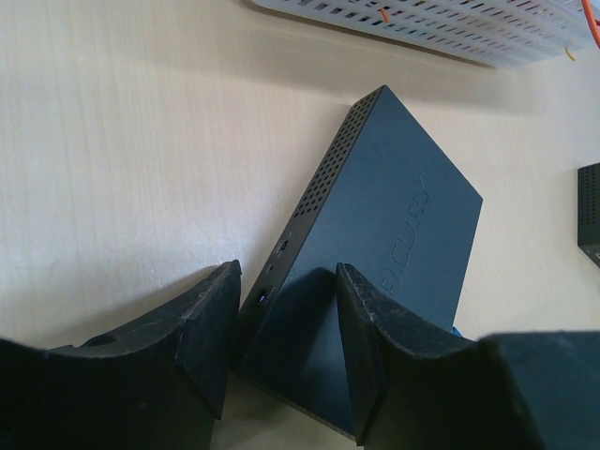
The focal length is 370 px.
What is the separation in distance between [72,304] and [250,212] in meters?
0.075

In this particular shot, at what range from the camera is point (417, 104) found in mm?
250

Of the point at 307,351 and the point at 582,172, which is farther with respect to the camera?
the point at 582,172

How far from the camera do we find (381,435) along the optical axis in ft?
0.254

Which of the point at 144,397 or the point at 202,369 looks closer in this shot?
the point at 144,397

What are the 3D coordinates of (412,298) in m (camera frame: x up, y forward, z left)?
(-0.032, 0.174, -0.052)

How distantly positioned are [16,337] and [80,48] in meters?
0.103

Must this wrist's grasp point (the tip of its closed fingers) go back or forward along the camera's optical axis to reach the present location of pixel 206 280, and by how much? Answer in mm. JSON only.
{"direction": "back", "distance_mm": 27}

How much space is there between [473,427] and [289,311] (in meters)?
0.101

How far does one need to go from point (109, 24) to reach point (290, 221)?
0.107 meters

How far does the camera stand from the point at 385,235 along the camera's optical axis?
0.564ft

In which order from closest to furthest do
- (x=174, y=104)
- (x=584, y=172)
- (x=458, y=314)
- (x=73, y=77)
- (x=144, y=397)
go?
(x=144, y=397) < (x=73, y=77) < (x=174, y=104) < (x=458, y=314) < (x=584, y=172)

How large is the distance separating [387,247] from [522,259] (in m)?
0.188

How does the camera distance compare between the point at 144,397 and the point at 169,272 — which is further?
the point at 169,272

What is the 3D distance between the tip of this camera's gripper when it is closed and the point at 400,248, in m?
0.059

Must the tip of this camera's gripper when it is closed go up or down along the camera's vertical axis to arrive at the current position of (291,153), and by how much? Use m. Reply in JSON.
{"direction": "up", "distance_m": 0.054}

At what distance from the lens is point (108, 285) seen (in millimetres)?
126

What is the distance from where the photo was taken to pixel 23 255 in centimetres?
11.4

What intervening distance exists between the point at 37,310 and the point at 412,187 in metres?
0.165

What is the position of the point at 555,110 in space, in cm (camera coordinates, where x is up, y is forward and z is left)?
(13.3, 40.0, -27.9)

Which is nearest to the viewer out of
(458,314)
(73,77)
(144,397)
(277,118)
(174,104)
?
(144,397)

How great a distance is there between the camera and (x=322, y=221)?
0.155m

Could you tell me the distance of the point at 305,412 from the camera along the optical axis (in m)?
0.139

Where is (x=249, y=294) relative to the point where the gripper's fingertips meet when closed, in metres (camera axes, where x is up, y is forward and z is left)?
(-0.011, 0.004, 0.016)

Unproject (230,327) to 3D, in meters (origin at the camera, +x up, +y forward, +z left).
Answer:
(-0.034, 0.129, 0.025)

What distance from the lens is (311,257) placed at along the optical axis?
14.9cm

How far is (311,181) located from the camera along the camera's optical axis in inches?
7.17
